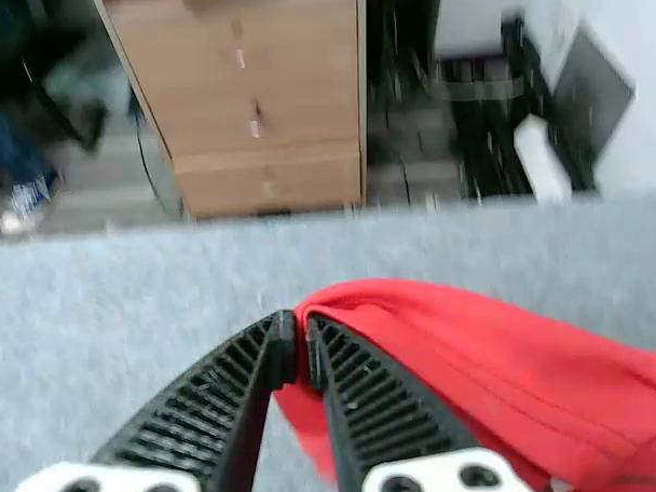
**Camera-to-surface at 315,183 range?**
132.7 centimetres

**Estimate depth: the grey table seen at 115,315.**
46.6 centimetres

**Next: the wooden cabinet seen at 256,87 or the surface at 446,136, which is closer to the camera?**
the wooden cabinet seen at 256,87

